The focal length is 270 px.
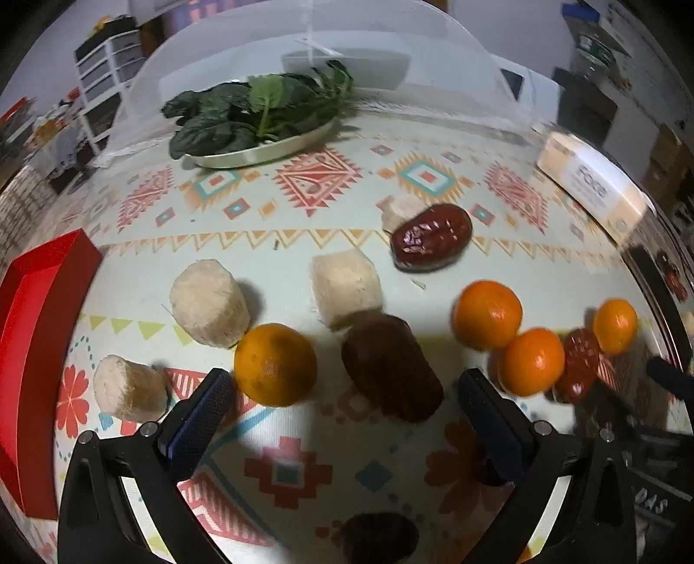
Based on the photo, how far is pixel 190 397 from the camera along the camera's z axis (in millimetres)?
80

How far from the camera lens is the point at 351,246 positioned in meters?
0.157

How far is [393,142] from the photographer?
23.7cm

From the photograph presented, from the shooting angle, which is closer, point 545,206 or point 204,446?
point 204,446

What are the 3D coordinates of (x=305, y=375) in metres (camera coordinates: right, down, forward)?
(-0.015, 0.031, 0.096)

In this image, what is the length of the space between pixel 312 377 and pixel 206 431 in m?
0.047

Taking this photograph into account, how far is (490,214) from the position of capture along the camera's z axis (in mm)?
178

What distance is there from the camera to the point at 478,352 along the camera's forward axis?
120 millimetres

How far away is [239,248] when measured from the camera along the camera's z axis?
15.8 cm

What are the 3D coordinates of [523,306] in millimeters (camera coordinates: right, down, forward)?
(107, 8, 134)

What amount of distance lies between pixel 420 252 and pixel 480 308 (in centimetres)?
4.3

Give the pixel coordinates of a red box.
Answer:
[35, 347]

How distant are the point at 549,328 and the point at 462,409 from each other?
0.081m

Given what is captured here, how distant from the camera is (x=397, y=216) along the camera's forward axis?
149 mm

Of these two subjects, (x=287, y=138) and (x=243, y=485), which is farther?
(x=287, y=138)

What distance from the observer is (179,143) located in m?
0.169

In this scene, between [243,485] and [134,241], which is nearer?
[243,485]

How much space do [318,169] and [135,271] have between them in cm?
16.7
